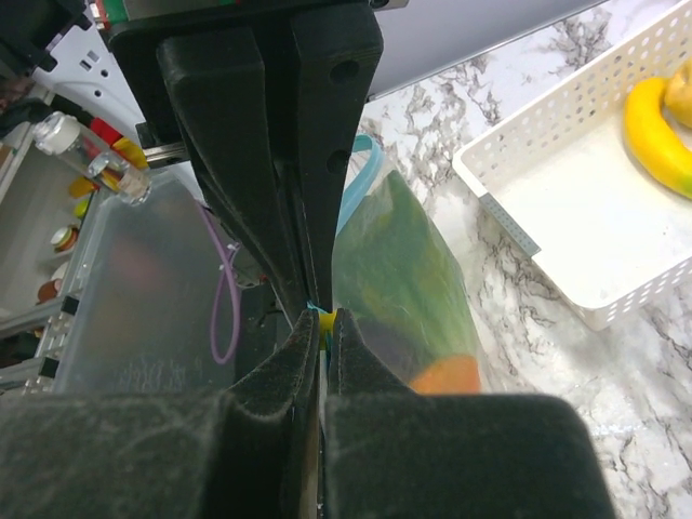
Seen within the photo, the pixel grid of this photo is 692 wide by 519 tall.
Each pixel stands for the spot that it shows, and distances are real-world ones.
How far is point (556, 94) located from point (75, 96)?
0.45 m

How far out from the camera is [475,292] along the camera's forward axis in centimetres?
44.3

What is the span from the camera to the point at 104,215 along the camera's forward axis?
88.2 centimetres

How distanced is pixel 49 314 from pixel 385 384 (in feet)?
2.92

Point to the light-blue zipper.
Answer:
(367, 173)

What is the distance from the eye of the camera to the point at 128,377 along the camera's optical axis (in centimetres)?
61.8

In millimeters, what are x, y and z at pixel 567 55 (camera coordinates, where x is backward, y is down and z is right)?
(-537, -264, 279)

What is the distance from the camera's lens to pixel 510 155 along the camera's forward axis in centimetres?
45.8

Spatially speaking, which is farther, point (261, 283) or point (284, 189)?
point (261, 283)

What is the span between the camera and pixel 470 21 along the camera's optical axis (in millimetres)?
623

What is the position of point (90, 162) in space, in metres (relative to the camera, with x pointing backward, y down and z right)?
(-0.768, -0.181, -0.472)

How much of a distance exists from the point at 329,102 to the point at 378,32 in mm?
21

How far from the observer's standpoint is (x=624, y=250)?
15.55 inches

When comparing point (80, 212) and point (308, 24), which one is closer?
point (308, 24)

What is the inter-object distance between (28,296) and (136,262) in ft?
6.42

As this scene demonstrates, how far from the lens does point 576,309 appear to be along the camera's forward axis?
37.8cm

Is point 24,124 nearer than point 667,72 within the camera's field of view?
No

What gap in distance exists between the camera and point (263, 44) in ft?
0.34
